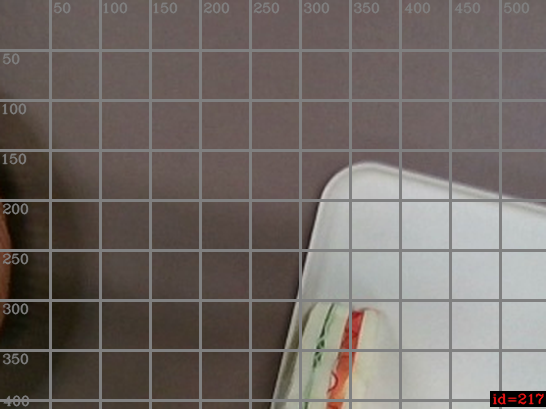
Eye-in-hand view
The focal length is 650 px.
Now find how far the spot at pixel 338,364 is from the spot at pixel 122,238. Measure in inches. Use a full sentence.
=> The direct distance between the spot at pixel 122,238 and the spot at pixel 338,364 works out to 7 inches.
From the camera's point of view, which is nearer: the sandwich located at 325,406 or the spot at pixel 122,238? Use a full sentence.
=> Measured from the camera, the closer of the sandwich located at 325,406 and the spot at pixel 122,238 is the sandwich located at 325,406.
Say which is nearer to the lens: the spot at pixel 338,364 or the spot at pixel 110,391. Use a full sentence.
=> Comparing the spot at pixel 338,364 and the spot at pixel 110,391, the smaller distance from the camera belongs to the spot at pixel 338,364.
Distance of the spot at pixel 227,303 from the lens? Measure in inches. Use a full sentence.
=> The spot at pixel 227,303 has a depth from the camera of 19 inches.
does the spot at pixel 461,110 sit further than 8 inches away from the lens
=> yes
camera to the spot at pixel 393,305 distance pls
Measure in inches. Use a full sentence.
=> The camera depth at the spot at pixel 393,305 is 18 inches.
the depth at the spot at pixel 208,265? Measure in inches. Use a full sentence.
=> From the lens, the spot at pixel 208,265 is about 19 inches away.
